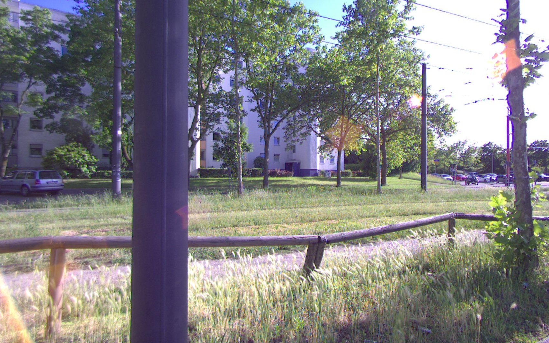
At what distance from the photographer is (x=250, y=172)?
44881 mm

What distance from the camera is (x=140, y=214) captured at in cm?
943

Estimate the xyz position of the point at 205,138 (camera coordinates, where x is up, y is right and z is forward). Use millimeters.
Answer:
(4606, -9991, 46277)

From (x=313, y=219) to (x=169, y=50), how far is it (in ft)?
23.7

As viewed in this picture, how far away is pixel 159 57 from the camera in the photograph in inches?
72.4

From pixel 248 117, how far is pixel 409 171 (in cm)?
3494

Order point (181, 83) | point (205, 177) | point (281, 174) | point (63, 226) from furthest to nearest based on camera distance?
1. point (281, 174)
2. point (205, 177)
3. point (63, 226)
4. point (181, 83)

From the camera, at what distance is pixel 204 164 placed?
46.3 meters

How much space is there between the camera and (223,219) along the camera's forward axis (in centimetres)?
829

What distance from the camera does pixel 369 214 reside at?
950cm

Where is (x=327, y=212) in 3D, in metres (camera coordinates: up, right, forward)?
(-1.21, 1.64, 9.78)

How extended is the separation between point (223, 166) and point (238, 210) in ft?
107

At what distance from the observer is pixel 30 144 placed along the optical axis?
35.6 m

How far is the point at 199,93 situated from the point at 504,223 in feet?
65.2

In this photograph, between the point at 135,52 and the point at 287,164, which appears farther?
the point at 287,164

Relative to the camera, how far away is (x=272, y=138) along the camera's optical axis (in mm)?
56381

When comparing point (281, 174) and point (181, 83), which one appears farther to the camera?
point (281, 174)

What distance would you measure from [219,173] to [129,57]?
40975 mm

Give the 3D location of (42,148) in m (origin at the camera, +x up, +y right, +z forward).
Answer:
(2.44, -25.74, 36.08)

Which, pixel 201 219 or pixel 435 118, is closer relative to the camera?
pixel 201 219

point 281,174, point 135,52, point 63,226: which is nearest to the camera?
point 135,52

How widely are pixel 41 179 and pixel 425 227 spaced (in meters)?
19.6

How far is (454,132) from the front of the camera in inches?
1293
